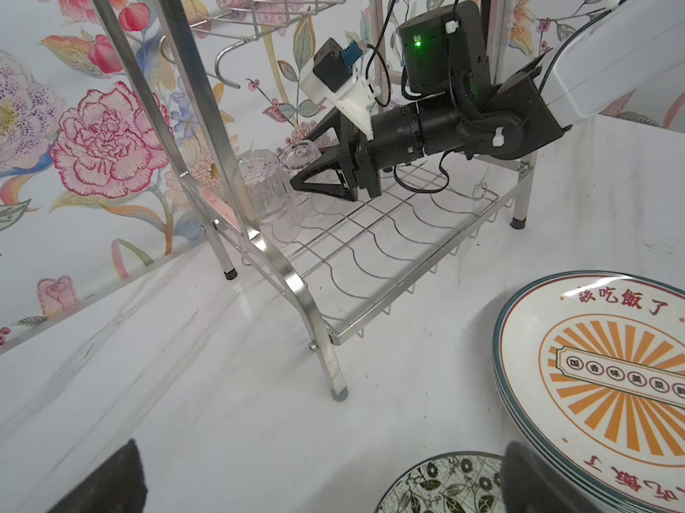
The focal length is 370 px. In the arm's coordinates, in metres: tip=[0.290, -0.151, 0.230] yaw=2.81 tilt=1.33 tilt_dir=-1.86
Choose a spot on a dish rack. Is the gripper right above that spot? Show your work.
Dish rack: pixel (366, 247)
Spot straight below the gripper: below the image
Gap right in the image ≈ 0.027 m
Gap up in the image ≈ 0.342 m
Image right, in the arm's axes = (cos(yaw), sin(yaw)) = (cos(2.81), sin(2.81)) = (-0.946, 0.326)
Image up, in the arm's axes = (-sin(yaw), cos(yaw)) = (-0.326, -0.946)
Move = gap right × image right + gap up × image up = 0.027 × (-0.946, 0.326) + 0.342 × (-0.326, -0.946) = (-0.137, -0.315) m
Goal = tip + move = (0.290, -0.151) + (-0.137, -0.315) = (0.153, -0.466) m
Distance to move = √((-0.137)² + (-0.315)²) = 0.344 m
Lined up (within 0.02 m)? 0.344 ≥ 0.02, so no
